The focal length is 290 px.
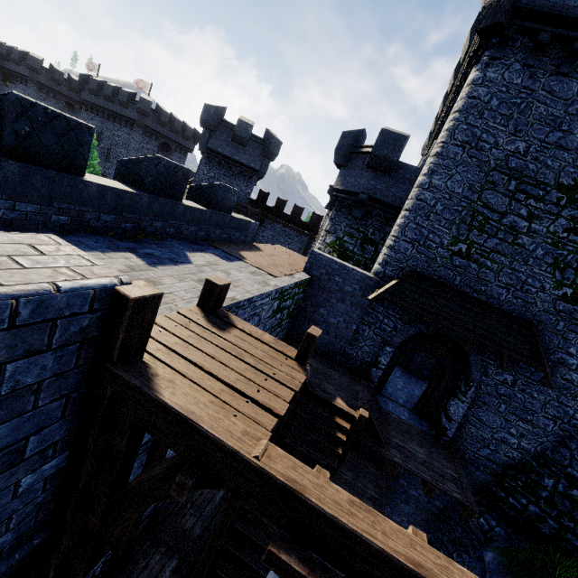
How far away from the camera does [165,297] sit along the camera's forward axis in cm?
474

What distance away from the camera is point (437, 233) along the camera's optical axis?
10.6m

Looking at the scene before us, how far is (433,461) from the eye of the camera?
32.4 feet

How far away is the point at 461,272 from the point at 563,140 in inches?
197

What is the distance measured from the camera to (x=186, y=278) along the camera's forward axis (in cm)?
591

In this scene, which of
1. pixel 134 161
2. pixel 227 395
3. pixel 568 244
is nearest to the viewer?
pixel 227 395

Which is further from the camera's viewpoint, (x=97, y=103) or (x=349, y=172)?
(x=97, y=103)

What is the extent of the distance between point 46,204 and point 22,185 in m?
0.49

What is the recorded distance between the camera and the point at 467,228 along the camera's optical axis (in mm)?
10328

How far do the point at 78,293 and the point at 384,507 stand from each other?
40.1 feet

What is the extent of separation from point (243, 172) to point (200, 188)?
57.8ft

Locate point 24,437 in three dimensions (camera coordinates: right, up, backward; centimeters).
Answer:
(-187, -105, -205)

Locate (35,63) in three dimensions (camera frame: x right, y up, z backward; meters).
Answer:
(-34.62, 30.80, -39.50)

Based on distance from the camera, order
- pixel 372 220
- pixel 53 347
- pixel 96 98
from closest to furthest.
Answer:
pixel 53 347 → pixel 372 220 → pixel 96 98

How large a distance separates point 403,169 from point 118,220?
13.4 metres

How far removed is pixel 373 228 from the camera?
15.9 metres

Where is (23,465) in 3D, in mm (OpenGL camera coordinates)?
(-1976, -1316, -2154)

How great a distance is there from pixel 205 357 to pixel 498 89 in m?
12.5

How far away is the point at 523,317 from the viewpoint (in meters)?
10.1

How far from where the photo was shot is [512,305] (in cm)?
1019

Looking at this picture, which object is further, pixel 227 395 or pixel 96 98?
pixel 96 98

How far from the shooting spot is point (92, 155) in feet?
79.3

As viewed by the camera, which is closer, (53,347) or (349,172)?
(53,347)
